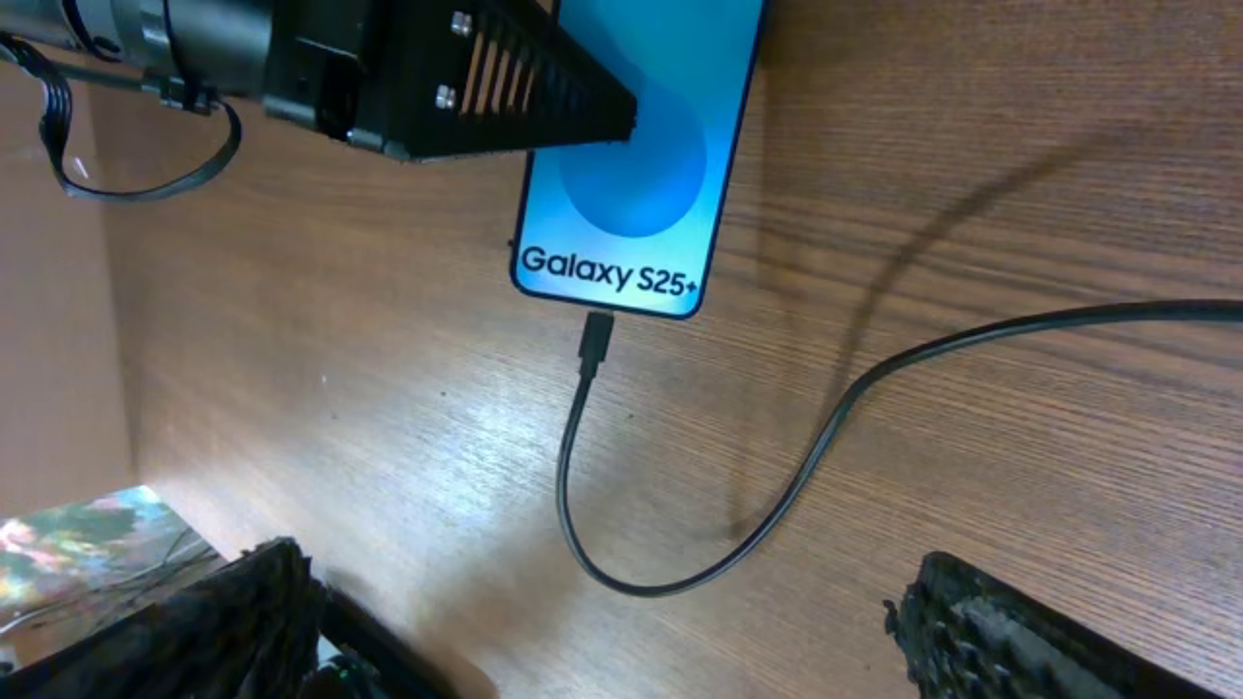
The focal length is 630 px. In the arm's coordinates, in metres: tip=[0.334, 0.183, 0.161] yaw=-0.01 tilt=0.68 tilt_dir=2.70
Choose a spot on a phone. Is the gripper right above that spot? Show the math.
Phone: pixel (624, 200)
Going straight down, the gripper lands at: (892, 383)
Gap right in the image ≈ -0.085 m
Gap up in the image ≈ 0.065 m
Image right, in the arm's axes = (cos(yaw), sin(yaw)) = (cos(-0.01), sin(-0.01)) = (1.000, -0.010)
Image up, in the arm's axes = (-sin(yaw), cos(yaw)) = (0.010, 1.000)
Move = gap right × image right + gap up × image up = -0.085 × (1.000, -0.010) + 0.065 × (0.010, 1.000) = (-0.084, 0.066) m
Target = tip + move = (0.334, 0.183) + (-0.084, 0.066) = (0.250, 0.249) m
Distance to move = √((-0.084)² + 0.066²) = 0.107 m
Lined up (within 0.02 m)? 0.107 ≥ 0.02, so no
